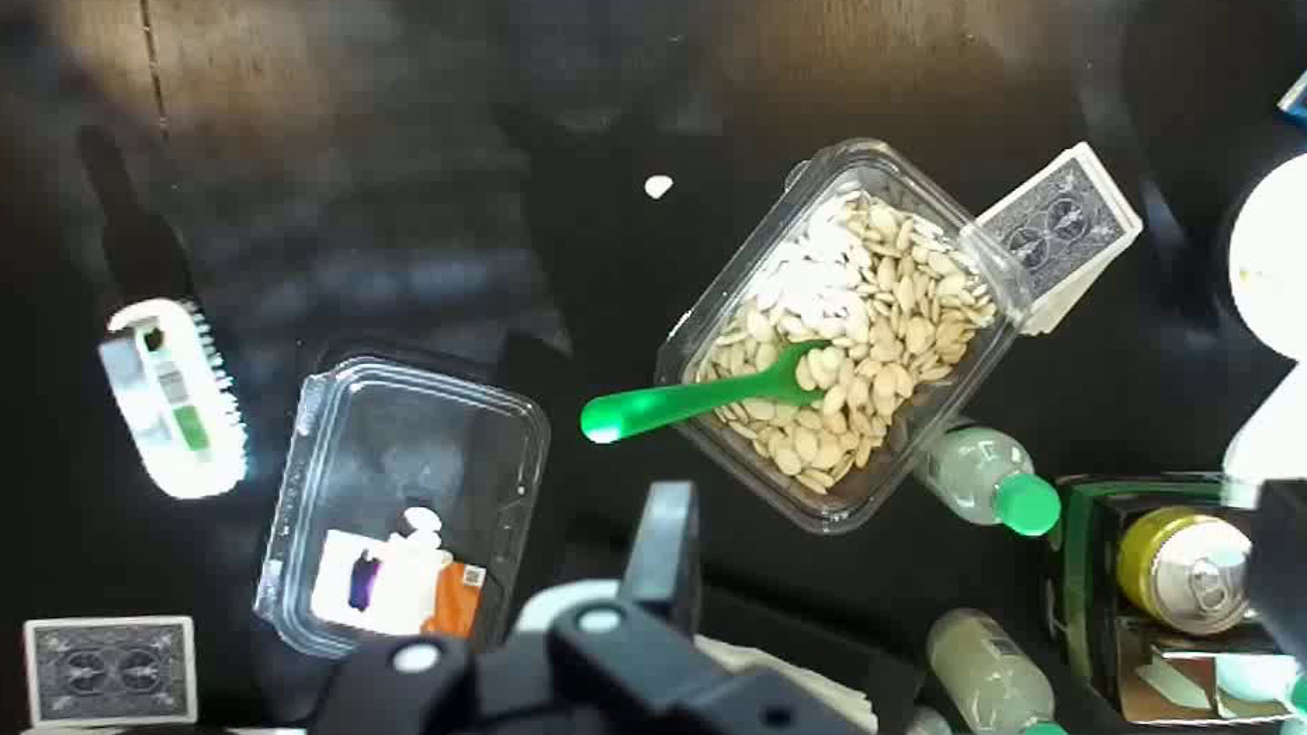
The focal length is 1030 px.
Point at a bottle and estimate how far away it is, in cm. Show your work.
Pixel: (976, 470)
Opposite edges: (966, 519), (1020, 447)
Apparent size = sqrt((1020 - 966)**2 + (519 - 447)**2) = 90 px
Actual size ~ 4.9 cm
Depth = focal length * actual size / apparent size = 1030 * 4.9 / 90 = 56.1 cm
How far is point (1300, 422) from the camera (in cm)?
62.2
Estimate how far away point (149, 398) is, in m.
0.553
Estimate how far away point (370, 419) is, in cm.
58.9
